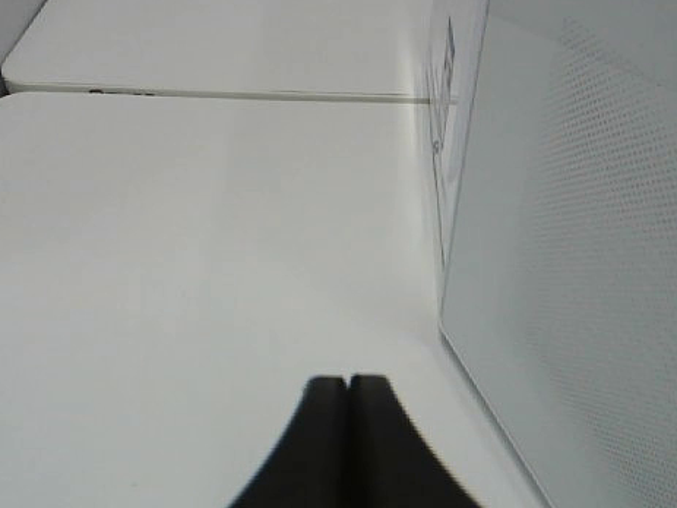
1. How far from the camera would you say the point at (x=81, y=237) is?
Roughly 17.9 inches.
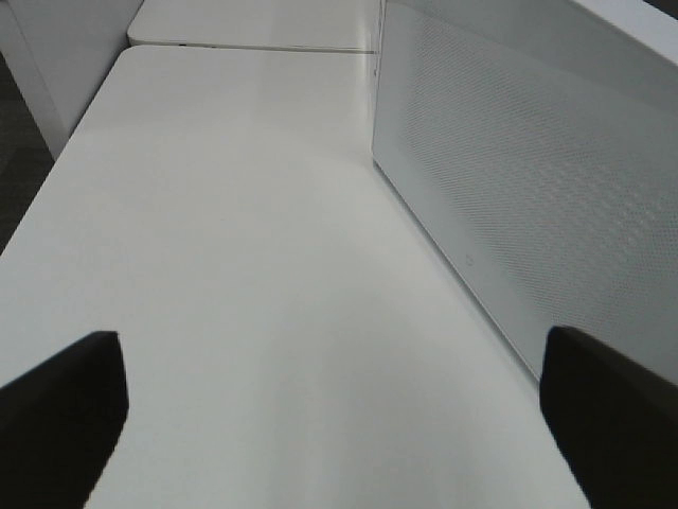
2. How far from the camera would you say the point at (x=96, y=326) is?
Roughly 16.6 inches.
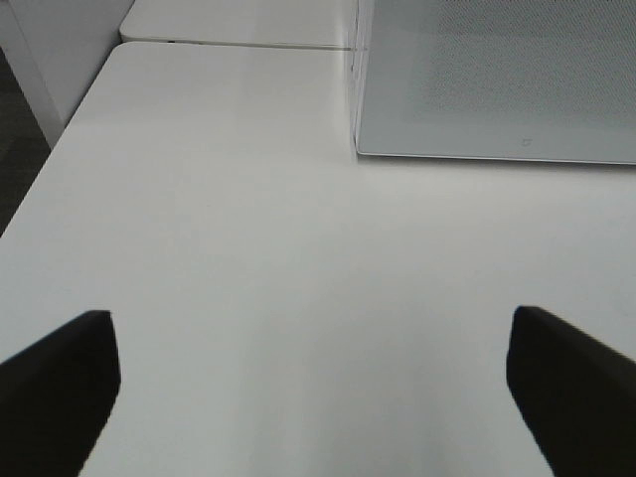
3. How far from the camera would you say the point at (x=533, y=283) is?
Roughly 17.2 inches.
